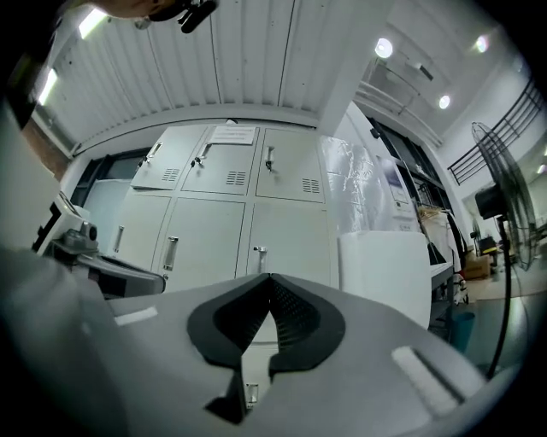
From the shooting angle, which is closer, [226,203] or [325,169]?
[226,203]

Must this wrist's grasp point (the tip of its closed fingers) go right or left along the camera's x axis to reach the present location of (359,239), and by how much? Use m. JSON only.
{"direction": "right", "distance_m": 0.280}

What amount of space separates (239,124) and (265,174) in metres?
0.385

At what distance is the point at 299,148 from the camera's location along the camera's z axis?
1.840 feet

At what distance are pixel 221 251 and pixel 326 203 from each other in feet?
1.304

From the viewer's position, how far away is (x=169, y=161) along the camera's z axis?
0.468 meters

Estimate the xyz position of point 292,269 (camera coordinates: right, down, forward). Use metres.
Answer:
(0.058, 0.162, 0.368)

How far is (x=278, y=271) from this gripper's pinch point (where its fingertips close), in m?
0.280

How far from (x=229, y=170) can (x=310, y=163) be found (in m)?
0.345

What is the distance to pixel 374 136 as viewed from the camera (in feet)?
5.011

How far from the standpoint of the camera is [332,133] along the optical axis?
4.406 ft

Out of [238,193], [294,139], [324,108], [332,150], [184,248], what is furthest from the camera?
[324,108]

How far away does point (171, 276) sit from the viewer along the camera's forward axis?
317 mm

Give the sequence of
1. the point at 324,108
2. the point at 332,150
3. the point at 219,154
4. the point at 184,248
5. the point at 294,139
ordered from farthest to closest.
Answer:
1. the point at 324,108
2. the point at 332,150
3. the point at 294,139
4. the point at 219,154
5. the point at 184,248

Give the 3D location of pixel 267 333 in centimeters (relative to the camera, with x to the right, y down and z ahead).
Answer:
(-1.7, 36.8, 31.8)

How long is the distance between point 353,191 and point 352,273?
42.9 cm

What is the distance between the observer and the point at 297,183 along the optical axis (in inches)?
19.01

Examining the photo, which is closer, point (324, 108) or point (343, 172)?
point (343, 172)

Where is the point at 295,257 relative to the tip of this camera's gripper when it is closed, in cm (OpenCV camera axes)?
(7.4, 7.6, 27.6)

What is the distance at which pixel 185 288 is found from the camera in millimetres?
311

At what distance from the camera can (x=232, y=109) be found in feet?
4.075

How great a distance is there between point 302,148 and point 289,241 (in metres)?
0.448

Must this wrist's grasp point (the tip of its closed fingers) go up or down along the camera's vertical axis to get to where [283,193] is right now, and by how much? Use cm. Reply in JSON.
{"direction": "up", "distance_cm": 13.3}

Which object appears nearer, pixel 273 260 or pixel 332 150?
pixel 273 260

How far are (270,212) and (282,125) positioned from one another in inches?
54.98

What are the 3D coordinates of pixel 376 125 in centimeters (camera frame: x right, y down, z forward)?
(260.5, -228.9, 233.7)

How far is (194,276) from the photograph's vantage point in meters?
0.328
